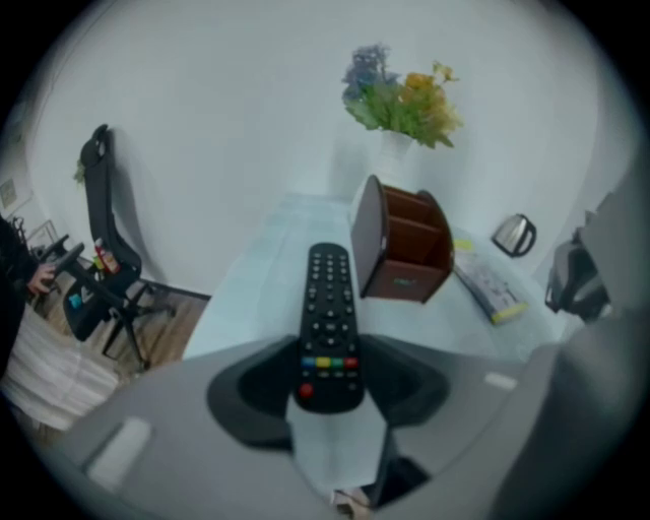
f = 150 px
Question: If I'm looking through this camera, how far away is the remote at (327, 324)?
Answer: 10.4cm

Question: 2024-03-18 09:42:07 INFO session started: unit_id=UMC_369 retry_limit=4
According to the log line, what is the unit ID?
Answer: The unit ID is UMC_369.

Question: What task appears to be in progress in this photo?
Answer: A gripper appears to be handling a black remote control, possibly to place it in the brown organizer.

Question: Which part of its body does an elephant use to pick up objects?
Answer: An elephant uses its trunk to pick up objects.

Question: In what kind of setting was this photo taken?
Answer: An indoor room with plain, pale walls.

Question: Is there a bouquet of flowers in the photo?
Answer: Yes, there is a bouquet of flowers in the photo.

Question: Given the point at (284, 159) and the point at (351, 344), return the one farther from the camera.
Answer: the point at (284, 159)

